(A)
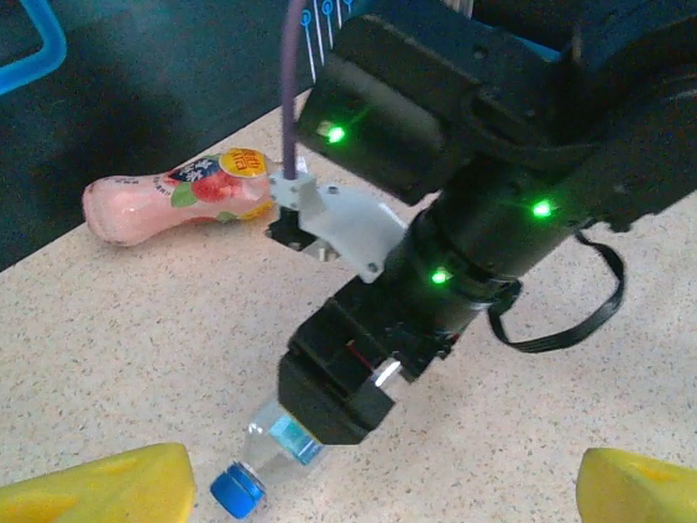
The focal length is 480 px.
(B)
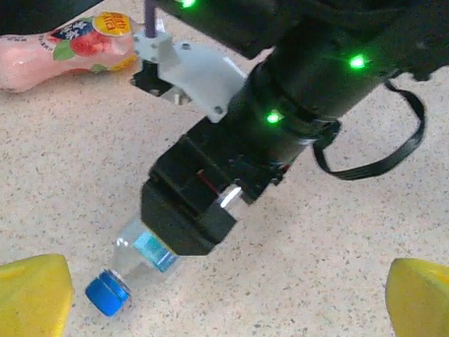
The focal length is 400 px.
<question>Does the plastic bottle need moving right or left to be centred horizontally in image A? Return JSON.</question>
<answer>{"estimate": "right"}</answer>
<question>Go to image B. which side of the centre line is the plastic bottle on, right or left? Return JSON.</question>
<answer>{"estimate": "left"}</answer>
